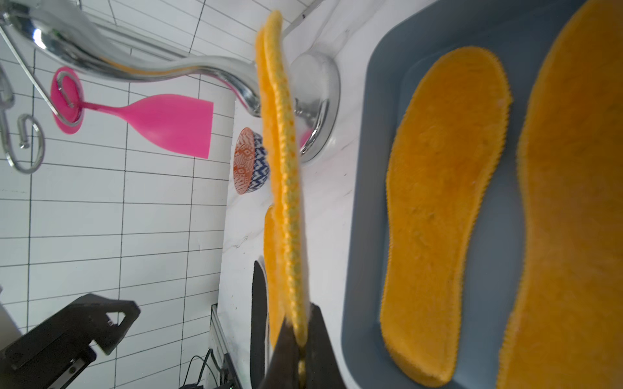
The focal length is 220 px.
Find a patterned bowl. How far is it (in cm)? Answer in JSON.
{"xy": [254, 164], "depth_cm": 36.4}
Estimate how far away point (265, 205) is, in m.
0.454
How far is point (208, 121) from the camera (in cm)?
31.8
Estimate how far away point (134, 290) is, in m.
0.642
